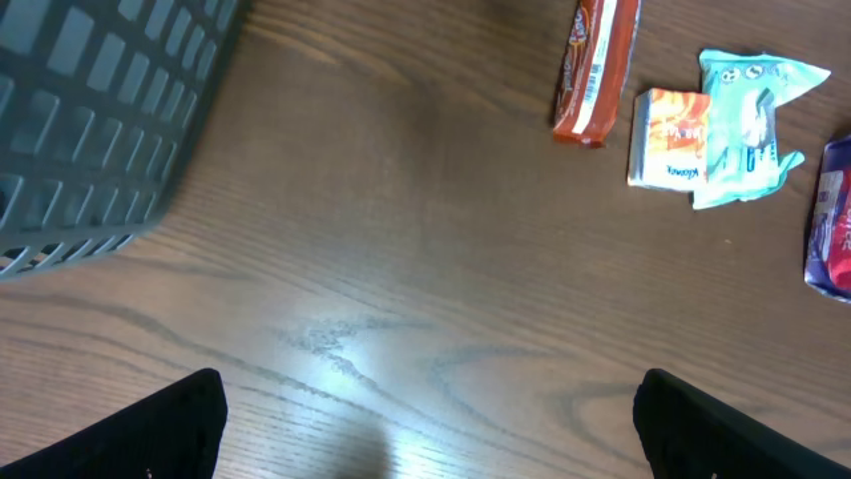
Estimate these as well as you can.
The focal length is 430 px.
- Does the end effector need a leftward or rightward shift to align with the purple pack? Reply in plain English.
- Relative to the end effector, the purple pack falls on the right.
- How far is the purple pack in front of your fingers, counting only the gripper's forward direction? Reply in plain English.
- The purple pack lies ahead of the gripper tips, along the gripper axis, by 9.3 in.
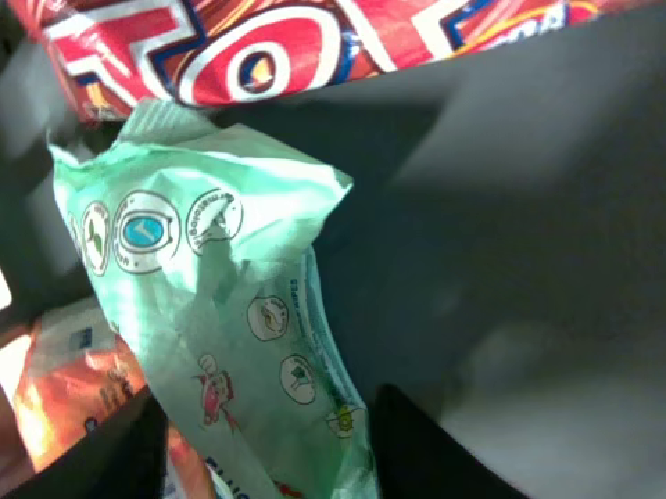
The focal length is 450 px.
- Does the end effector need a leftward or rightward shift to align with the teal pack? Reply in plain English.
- Relative to the end effector, the teal pack falls on the left.
